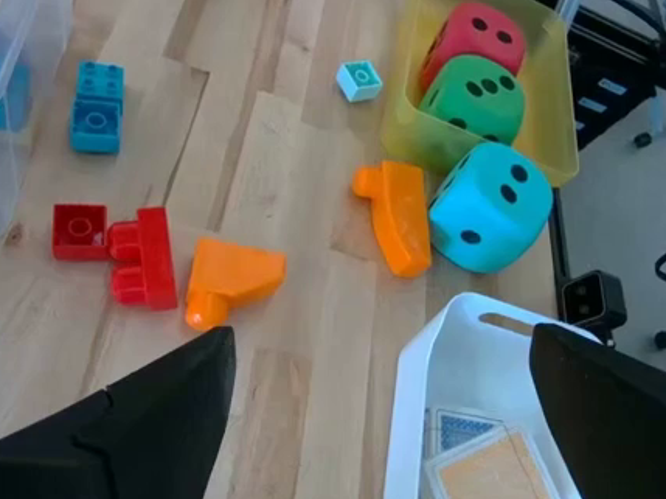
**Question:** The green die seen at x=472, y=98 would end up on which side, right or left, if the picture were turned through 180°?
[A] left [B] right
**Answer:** [A]

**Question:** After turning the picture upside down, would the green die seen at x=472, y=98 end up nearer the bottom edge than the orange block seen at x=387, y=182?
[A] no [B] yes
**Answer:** [B]

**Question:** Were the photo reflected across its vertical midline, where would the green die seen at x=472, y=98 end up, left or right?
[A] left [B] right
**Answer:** [A]

